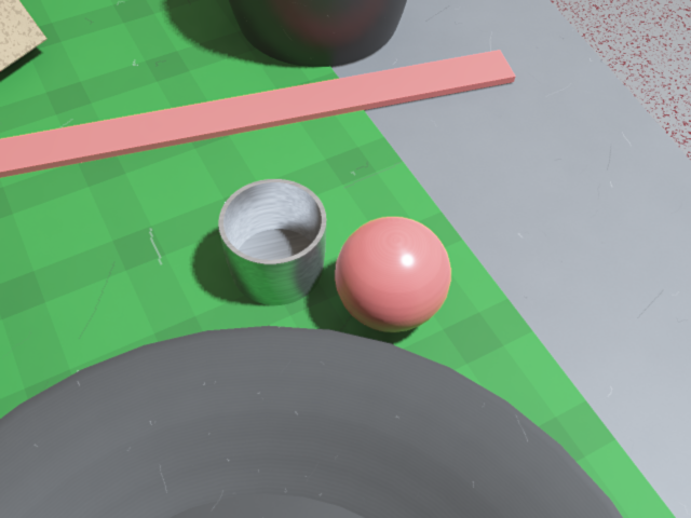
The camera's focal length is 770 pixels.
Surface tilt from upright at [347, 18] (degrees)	6 degrees
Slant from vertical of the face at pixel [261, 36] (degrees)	11 degrees
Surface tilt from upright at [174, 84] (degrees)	90 degrees
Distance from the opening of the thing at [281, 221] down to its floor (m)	0.026 m
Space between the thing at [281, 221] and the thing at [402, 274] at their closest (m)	0.006 m
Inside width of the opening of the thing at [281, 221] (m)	0.034 m
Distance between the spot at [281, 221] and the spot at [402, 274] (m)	0.068 m
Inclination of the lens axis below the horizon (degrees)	55 degrees
